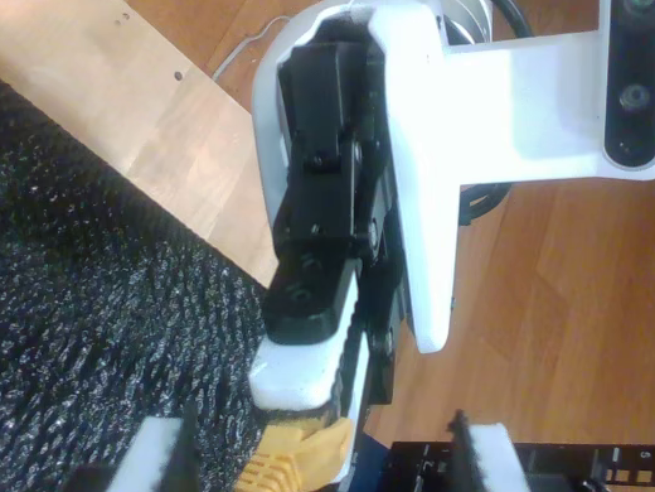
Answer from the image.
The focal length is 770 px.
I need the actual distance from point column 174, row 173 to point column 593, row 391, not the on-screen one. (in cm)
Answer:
approx 220.2 cm
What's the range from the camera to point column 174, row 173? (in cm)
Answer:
That's 64.0 cm.
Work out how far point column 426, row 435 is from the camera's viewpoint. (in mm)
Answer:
Around 1977 mm.
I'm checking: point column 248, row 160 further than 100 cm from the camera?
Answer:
No.
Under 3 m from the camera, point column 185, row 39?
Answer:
Yes.
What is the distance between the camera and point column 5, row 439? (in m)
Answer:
Estimated at 0.436 m.
